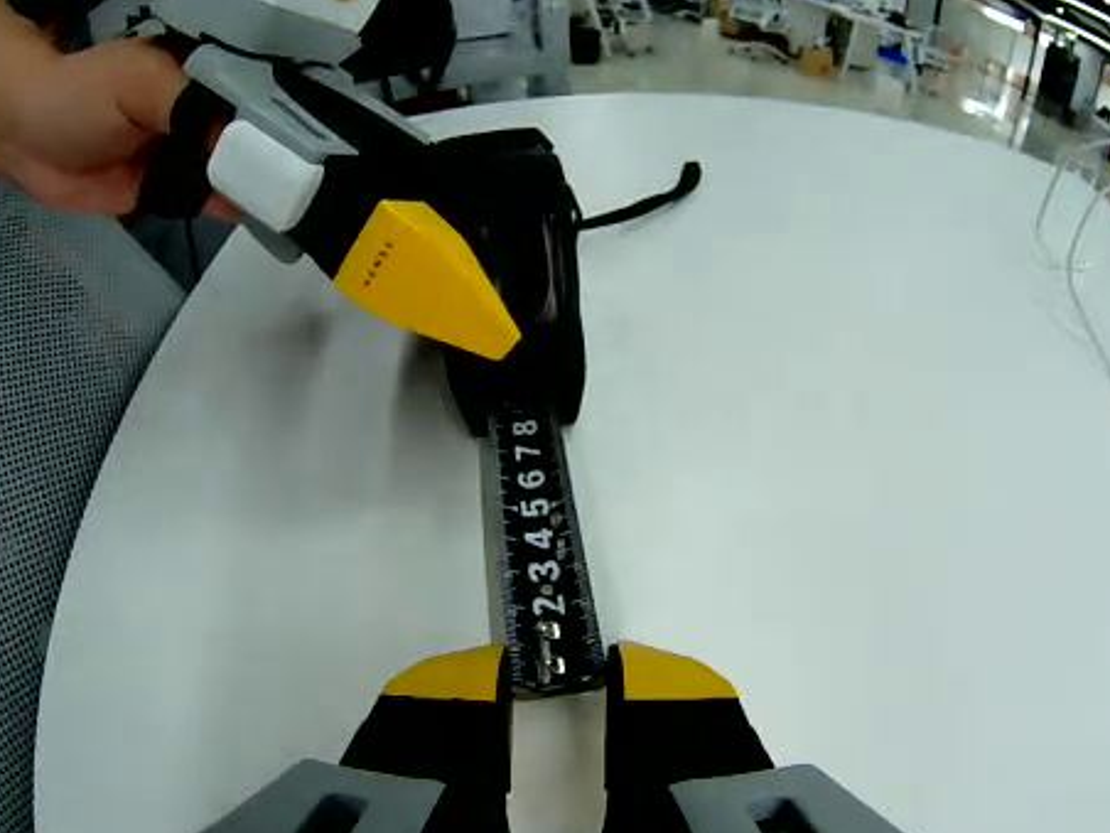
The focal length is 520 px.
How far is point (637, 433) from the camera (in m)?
0.185
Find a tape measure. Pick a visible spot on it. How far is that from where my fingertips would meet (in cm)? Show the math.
Where the fingertips would meet: at (577, 623), depth ≈ 12.5 cm
Tape measure: at (546, 595), depth ≈ 11.8 cm
Forward = object depth − fingertip depth = 11.8 − 12.5 = -0.7 cm
Right of the fingertips ≈ -0.8 cm
Down from the fingertips ≈ -1.1 cm
Total distance = √(forward² + right² + down²) = √((-0.7)² + (-0.8)² + (-1.1)²) = 1.5 cm
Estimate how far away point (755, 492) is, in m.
0.165
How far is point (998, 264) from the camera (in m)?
0.256
